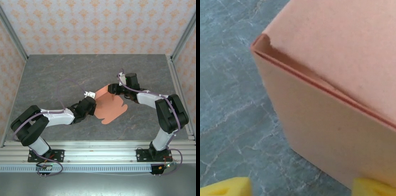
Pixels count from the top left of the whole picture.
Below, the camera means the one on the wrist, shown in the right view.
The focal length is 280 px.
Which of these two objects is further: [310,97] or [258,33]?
[258,33]

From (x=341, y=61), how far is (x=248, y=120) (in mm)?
95

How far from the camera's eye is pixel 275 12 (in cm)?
17.2

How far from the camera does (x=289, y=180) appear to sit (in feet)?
0.454

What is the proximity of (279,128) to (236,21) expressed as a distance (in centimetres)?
7.4

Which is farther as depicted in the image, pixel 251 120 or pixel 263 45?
pixel 251 120

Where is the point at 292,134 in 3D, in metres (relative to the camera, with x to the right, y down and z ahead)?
(-0.002, 0.015, 0.116)

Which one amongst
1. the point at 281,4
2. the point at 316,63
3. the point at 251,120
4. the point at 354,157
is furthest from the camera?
the point at 281,4

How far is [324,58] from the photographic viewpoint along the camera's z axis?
2.57 inches

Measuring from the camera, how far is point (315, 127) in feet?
0.298

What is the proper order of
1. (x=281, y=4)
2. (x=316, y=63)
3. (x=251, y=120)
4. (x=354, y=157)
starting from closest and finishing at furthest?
(x=316, y=63) < (x=354, y=157) < (x=251, y=120) < (x=281, y=4)

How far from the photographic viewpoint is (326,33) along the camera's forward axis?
67mm

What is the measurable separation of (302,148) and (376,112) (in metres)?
0.069

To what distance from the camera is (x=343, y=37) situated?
6.7cm

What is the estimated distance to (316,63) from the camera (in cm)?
6.5

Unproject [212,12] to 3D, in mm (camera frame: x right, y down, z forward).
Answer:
(-54, -54, 175)

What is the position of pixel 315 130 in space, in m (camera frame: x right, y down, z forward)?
(0.006, 0.011, 0.093)

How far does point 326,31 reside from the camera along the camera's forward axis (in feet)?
0.222

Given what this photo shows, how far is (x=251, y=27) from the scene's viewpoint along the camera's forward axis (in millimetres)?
170

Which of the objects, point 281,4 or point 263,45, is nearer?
point 263,45

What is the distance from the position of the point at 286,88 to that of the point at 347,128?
0.020m
